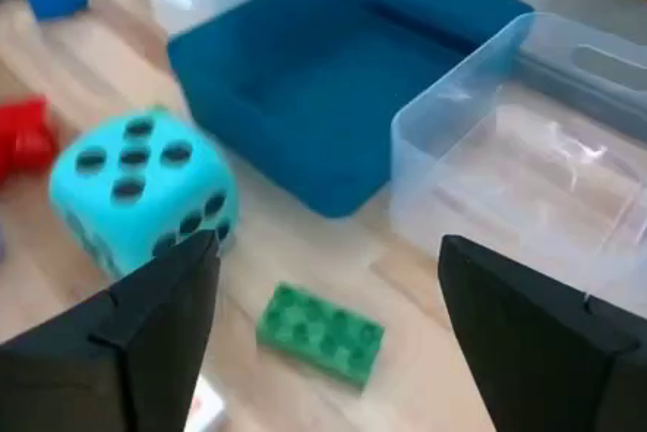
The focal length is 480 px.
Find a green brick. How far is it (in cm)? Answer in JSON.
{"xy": [306, 327], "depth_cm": 25.7}
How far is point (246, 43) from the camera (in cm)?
41.9
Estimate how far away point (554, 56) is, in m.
0.385
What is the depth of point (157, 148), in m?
0.267
